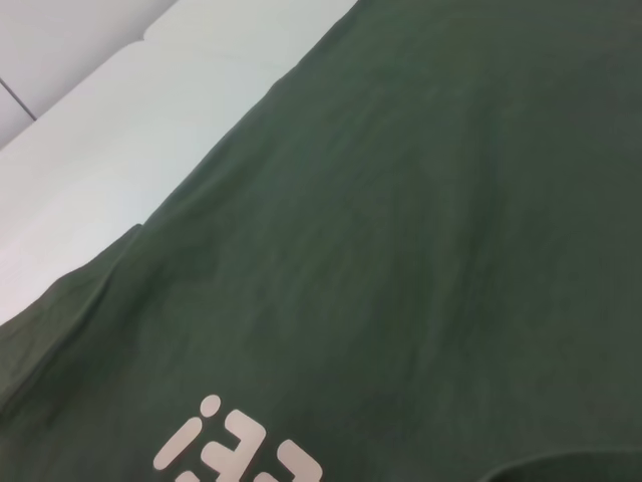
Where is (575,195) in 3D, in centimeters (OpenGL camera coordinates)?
(14.8, 2.8, -36.4)

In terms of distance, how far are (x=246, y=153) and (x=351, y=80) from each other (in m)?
0.111

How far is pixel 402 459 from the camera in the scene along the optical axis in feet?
0.989

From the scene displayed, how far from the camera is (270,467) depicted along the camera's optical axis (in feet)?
1.063

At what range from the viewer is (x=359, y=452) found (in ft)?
1.023

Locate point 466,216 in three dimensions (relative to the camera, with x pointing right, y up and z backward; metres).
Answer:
(0.089, 0.017, -0.385)

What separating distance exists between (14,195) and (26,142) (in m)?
0.097

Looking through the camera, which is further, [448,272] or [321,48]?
[321,48]

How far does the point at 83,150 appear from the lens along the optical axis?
63.3cm

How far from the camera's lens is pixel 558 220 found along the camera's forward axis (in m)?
0.357

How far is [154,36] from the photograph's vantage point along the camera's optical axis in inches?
29.52

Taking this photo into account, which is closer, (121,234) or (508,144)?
(508,144)

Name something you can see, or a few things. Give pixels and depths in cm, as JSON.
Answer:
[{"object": "shirt", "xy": [421, 222], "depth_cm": 39.6}]

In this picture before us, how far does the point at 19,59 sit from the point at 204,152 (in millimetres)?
310

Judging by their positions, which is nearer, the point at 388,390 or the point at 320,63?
the point at 388,390

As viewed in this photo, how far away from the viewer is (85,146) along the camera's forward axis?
637mm

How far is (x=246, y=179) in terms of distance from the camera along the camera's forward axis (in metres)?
0.496

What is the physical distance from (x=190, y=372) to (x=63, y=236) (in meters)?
0.235
